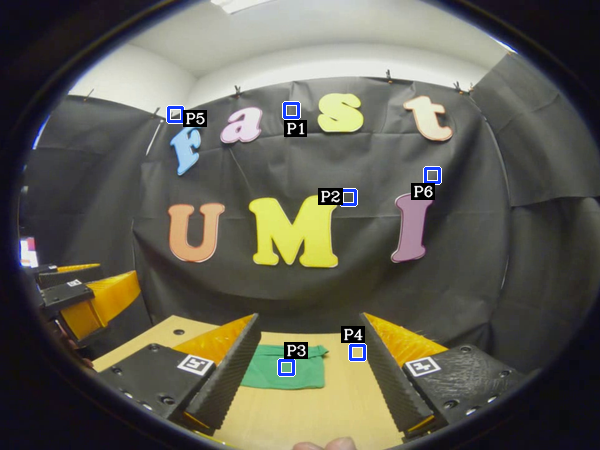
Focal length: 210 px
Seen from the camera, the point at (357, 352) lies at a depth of 57.3 cm.
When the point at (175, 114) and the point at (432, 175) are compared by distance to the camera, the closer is the point at (432, 175).
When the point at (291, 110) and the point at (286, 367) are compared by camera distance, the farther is the point at (291, 110).
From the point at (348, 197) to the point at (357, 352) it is 66.6 cm.
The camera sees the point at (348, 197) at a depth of 73.5 cm.
